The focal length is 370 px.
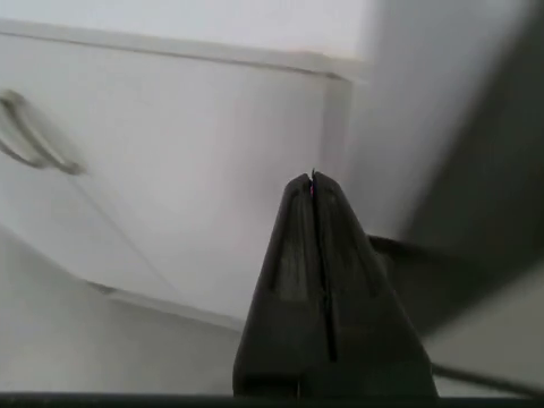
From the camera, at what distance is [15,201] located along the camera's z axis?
0.594m

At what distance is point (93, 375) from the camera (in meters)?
0.814

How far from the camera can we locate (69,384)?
0.792 meters

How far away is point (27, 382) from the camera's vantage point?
2.592ft

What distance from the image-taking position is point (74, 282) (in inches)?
36.05

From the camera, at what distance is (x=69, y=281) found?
912 mm

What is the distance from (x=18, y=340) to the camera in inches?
33.03

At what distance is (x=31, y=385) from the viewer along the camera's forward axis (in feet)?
2.598

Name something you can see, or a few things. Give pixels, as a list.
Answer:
- handles (22, 127)
